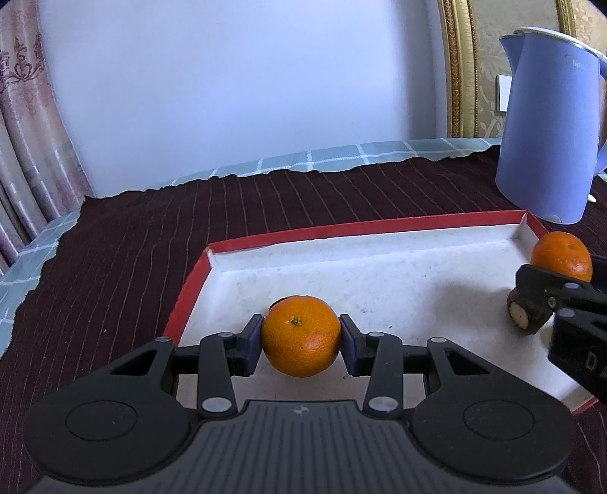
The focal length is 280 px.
Depth order question: does pixel (371, 136) come after the orange located at (301, 336) going away from the camera? Reply YES or NO.

YES

Along the viewing direction, how far away is the dark striped cloth located at (132, 247) (centimeters)?

Approximately 34.1 centimeters.

Is pixel (264, 120) out past 30 centimeters from the camera? Reply YES or NO.

YES

how far apart the orange located at (301, 336) and the dark striped cloth located at (132, 247)
(Unit: centimeters)

It comes to 32.1 centimeters.

Depth-wise, how much farther is pixel (445, 112) than pixel (536, 341) (centimeters)?

Estimated 39.9 centimeters.

Which one is farther, camera-wise: pixel (380, 271) or pixel (139, 158)?

Pixel (139, 158).

camera to pixel (294, 27) distance pls
(Unit: centimeters)

Depth: 52.3 centimeters.

